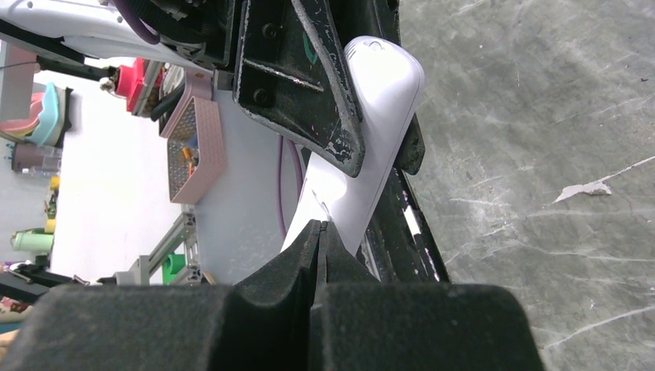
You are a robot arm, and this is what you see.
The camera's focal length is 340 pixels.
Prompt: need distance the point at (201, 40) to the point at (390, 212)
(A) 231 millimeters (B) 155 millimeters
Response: A

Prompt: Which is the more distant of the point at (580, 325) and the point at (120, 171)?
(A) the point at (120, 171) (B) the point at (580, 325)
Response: A

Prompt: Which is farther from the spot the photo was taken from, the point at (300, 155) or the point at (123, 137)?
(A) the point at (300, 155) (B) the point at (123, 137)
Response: B

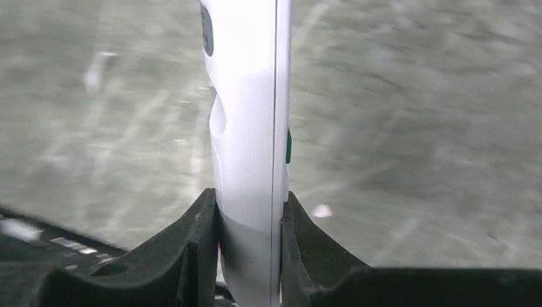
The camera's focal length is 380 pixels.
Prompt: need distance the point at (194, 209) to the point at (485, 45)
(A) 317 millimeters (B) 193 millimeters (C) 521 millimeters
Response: B

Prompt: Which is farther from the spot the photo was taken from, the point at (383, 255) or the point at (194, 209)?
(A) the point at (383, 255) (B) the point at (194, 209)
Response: A

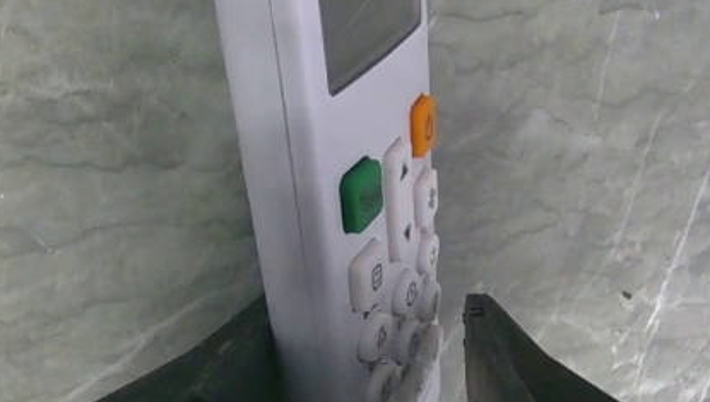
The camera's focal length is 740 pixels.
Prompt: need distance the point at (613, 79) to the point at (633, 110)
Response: 10 millimeters

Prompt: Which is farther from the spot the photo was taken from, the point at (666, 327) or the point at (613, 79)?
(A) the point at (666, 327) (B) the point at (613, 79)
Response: A

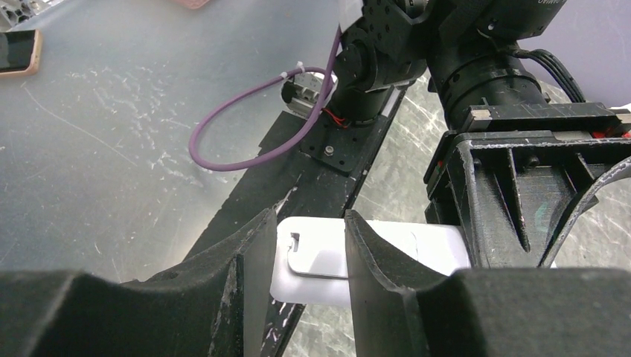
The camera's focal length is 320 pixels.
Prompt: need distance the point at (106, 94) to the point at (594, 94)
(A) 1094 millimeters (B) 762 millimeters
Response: B

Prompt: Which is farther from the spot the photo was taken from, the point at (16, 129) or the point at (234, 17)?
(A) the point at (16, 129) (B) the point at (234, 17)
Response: B

